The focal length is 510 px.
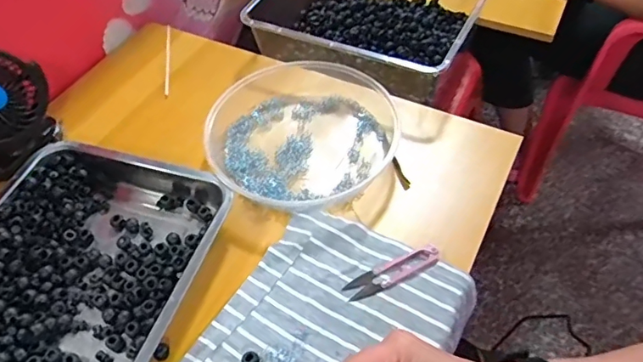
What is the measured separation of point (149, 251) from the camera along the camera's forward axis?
0.539 m

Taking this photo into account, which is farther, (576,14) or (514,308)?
(514,308)

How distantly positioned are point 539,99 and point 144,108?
44.03 inches

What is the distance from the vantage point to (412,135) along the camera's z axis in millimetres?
643

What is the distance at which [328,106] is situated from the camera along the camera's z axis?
672 mm

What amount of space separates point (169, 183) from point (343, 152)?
207mm

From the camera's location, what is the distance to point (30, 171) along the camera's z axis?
587 millimetres

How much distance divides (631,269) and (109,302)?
41.47 inches

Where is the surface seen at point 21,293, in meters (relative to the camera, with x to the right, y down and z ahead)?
(-0.294, 0.110, 0.504)

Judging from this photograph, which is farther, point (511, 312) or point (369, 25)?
point (511, 312)

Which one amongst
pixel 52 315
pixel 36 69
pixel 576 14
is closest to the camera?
pixel 52 315

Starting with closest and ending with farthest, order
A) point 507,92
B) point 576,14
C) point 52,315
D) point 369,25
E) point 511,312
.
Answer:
point 52,315 → point 369,25 → point 576,14 → point 511,312 → point 507,92

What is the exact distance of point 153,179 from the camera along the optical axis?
598 millimetres

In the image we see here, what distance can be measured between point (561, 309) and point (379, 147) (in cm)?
67.0

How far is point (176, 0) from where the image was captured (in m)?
0.876

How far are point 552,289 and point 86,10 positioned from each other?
1000mm

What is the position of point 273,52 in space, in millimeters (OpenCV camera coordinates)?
(-73, -195, 777)

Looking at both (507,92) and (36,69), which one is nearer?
(36,69)

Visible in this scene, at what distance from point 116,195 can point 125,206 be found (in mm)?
23

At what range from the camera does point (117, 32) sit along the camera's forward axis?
0.782 m

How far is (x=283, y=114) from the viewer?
0.661 metres

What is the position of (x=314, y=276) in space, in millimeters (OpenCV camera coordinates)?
(-7, 97, 520)

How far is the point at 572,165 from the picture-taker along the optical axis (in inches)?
50.21
